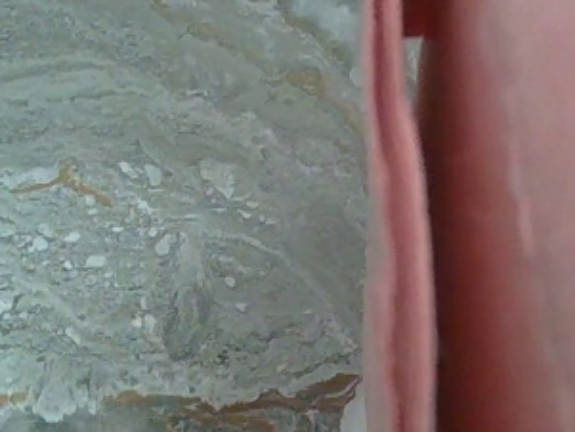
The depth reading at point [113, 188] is 18.3 cm.
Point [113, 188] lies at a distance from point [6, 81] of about 3.3 cm.
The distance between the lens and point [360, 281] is 20.1 cm.
